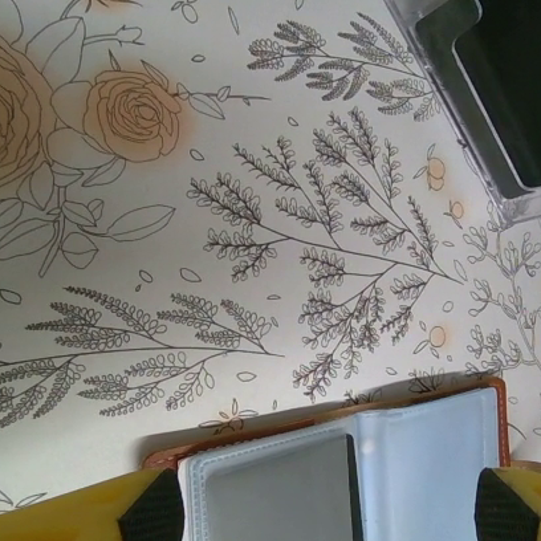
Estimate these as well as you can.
Q: To place the pale blue pocket located at (436, 475) at the horizontal centre of the image, should we move it left or right?
A: Left.
Q: Does the distance between the grey card located at (277, 528) and the gripper's forward line stay within 3.7 cm? (Y/N)
A: N.
Q: Quick check: if the gripper pushes 20 cm straight ahead, do the fingertips go beyond the pale blue pocket located at (436, 475)? (Y/N)
A: Y.
